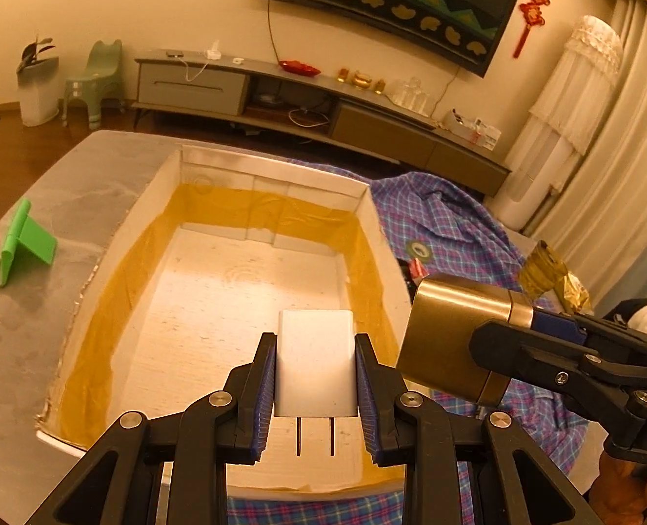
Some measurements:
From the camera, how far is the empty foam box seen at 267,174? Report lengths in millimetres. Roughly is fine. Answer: 317 mm.
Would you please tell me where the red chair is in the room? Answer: The chair is actually green, and it stands at the back left, next to a potted plant.
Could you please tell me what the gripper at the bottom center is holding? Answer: It is holding a white power adapter with two prongs pointing down.
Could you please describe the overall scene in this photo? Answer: The photo shows a living room seen from just behind a black gripper, with a table in the foreground and a long, low cabinet along the far wall. A screen hangs above the cabinet, and pale curtains are on the right. Various items sit on the table and cabinet, and a second gripper reaches in from the right.
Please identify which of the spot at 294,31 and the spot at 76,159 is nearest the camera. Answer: The spot at 76,159.
